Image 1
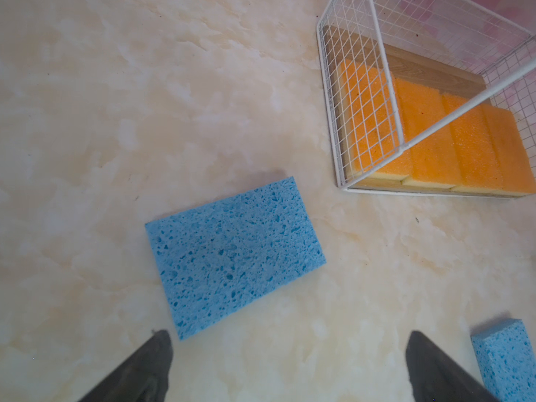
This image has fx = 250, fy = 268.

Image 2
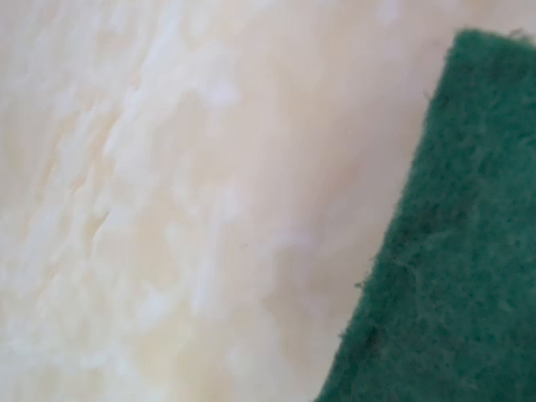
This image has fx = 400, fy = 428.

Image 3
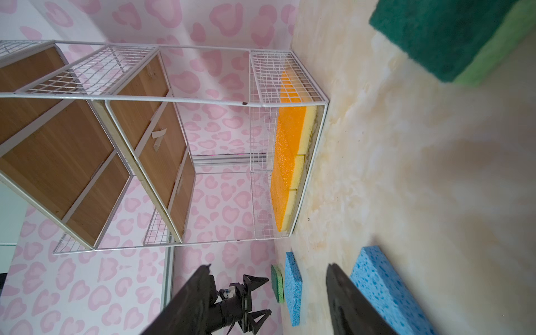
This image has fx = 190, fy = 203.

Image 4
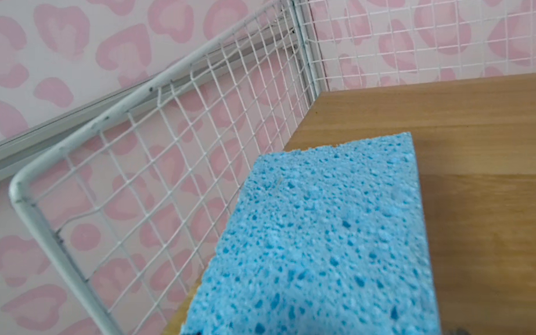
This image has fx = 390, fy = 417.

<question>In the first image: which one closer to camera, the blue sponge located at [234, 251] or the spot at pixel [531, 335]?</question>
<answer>The blue sponge located at [234, 251]</answer>
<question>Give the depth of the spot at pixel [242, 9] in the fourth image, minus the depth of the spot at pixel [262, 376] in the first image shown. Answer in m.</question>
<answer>0.371 meters</answer>
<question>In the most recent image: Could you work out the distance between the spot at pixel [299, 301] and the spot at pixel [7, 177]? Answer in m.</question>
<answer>0.481 meters</answer>
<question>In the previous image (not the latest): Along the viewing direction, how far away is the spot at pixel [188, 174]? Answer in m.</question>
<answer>0.468 meters</answer>
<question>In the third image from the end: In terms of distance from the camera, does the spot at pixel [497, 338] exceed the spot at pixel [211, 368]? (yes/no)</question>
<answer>No</answer>
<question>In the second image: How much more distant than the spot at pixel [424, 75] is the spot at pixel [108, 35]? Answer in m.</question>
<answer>0.105 meters</answer>
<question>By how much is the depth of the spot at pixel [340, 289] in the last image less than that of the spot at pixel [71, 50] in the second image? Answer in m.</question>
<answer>0.122 meters</answer>
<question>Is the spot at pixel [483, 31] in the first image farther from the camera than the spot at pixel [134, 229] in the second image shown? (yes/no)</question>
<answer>Yes</answer>
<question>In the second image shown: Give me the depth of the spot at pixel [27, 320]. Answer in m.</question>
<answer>0.237 meters</answer>
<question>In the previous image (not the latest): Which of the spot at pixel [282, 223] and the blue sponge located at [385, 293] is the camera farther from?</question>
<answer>The spot at pixel [282, 223]</answer>
